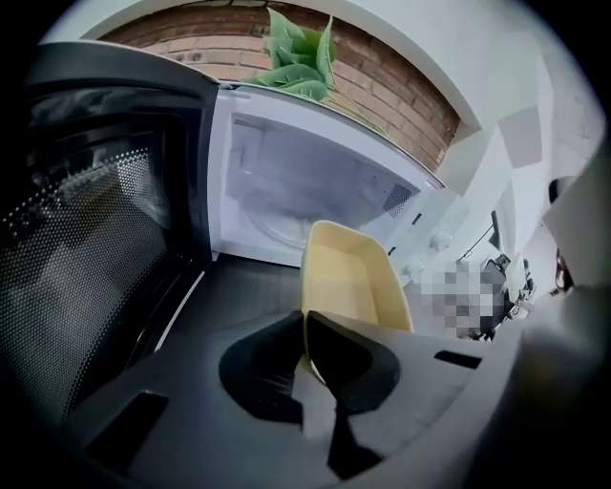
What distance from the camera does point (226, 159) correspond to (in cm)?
14.9

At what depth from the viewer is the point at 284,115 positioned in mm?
118

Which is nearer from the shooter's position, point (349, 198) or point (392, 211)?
point (392, 211)

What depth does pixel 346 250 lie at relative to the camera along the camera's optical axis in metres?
0.189

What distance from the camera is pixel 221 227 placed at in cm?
20.4

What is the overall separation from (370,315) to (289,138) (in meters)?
0.416

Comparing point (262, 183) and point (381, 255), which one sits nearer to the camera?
point (381, 255)

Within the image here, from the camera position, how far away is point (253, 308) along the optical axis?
192 millimetres

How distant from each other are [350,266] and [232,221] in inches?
8.43

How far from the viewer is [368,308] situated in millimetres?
153

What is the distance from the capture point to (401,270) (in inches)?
9.96

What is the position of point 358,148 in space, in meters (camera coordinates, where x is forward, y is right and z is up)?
(0.144, 0.064, 0.109)

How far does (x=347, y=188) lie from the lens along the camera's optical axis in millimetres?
416

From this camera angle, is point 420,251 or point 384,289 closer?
point 384,289

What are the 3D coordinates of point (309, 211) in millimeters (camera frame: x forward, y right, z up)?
(386, 17, 83)

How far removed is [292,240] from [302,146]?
0.876 feet

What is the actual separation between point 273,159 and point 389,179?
298 mm

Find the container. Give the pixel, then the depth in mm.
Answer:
[348, 283], 165 mm
